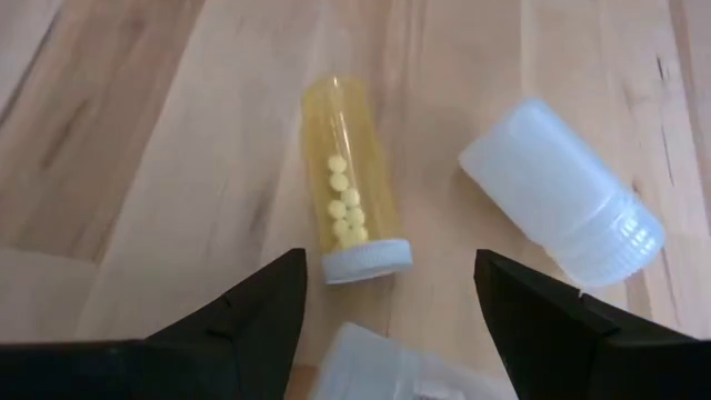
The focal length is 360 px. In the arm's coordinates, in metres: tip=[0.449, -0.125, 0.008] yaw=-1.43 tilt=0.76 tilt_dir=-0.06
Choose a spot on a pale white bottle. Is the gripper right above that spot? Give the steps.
Pale white bottle: at (561, 191)
Where the gripper would land: (395, 260)
Offset right in the picture ≈ 0.046 m
Offset up in the picture ≈ 0.019 m
Picture right, in the arm's axes = (cos(yaw), sin(yaw)) = (cos(-1.43), sin(-1.43)) = (0.140, -0.990)
Picture up, in the arm's axes = (-sin(yaw), cos(yaw)) = (0.990, 0.140)
Move = offset right × picture right + offset up × picture up = 0.046 × (0.140, -0.990) + 0.019 × (0.990, 0.140) = (0.025, -0.043) m
Goal = tip + move = (0.449, -0.125) + (0.025, -0.043) = (0.474, -0.168) m
Distance to move = √(0.025² + (-0.043)²) = 0.050 m
Lined up (within 0.02 m)? 0.050 ≥ 0.02, so no
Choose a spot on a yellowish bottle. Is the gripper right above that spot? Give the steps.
Yellowish bottle: at (347, 190)
Where the gripper would land: (395, 260)
Offset right in the picture ≈ -0.015 m
Offset up in the picture ≈ 0.020 m
Picture right, in the arm's axes = (cos(yaw), sin(yaw)) = (cos(-1.43), sin(-1.43)) = (0.140, -0.990)
Picture up, in the arm's axes = (-sin(yaw), cos(yaw)) = (0.990, 0.140)
Move = offset right × picture right + offset up × picture up = -0.015 × (0.140, -0.990) + 0.020 × (0.990, 0.140) = (0.018, 0.018) m
Goal = tip + move = (0.449, -0.125) + (0.018, 0.018) = (0.467, -0.107) m
Distance to move = √(0.018² + 0.018²) = 0.025 m
Lined up (within 0.02 m)? 0.025 ≥ 0.02, so no
